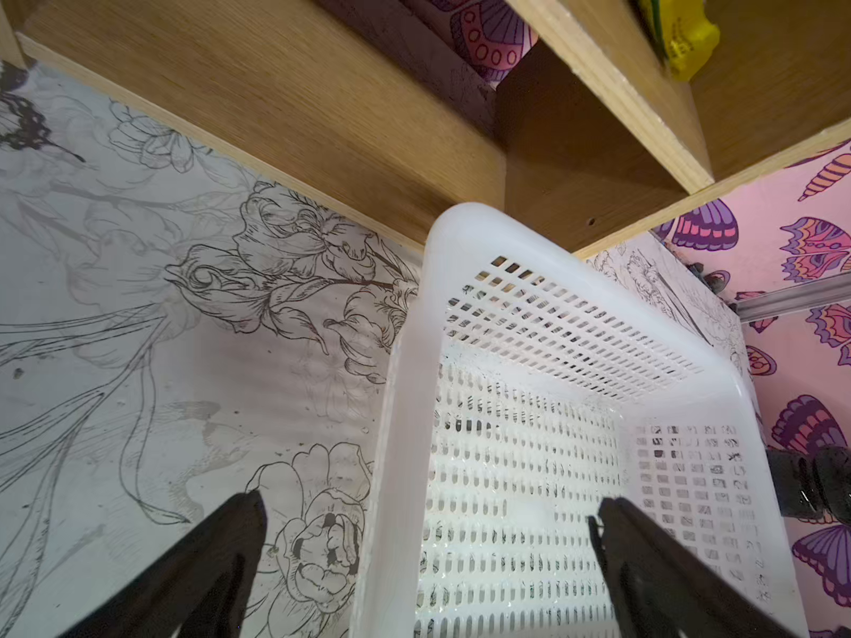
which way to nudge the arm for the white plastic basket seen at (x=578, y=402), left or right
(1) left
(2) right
2
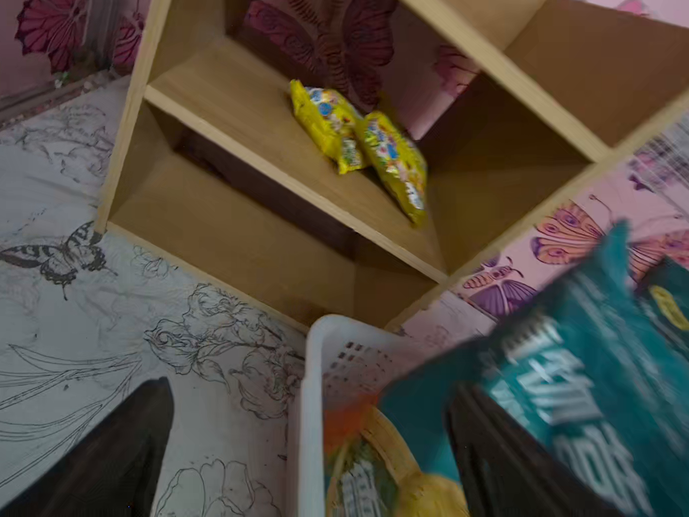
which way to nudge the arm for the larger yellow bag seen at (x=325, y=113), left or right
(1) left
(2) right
2
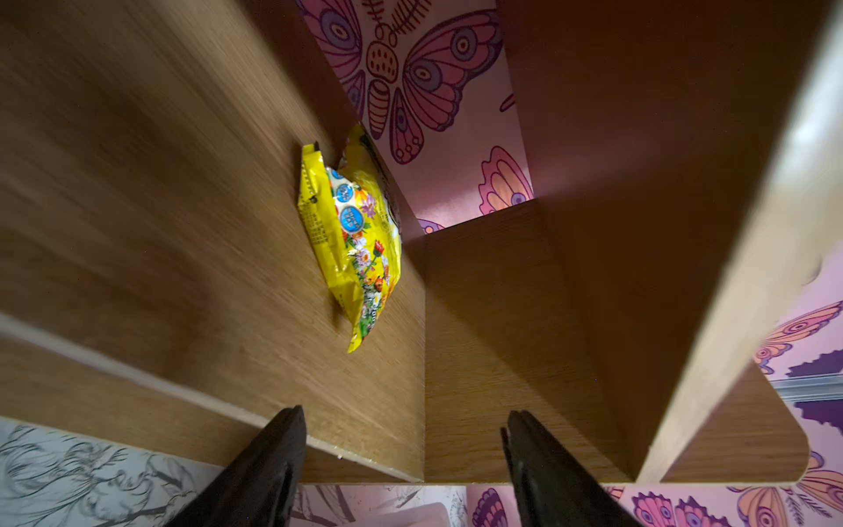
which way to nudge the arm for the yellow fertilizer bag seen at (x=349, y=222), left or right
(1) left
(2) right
1
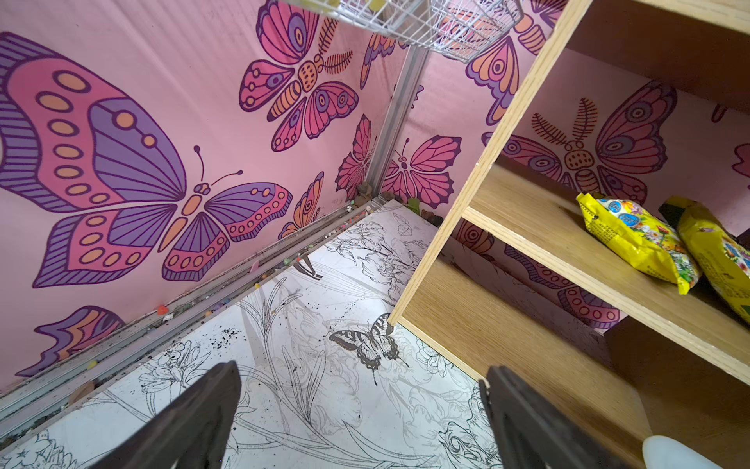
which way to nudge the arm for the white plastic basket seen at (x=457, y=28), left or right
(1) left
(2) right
2
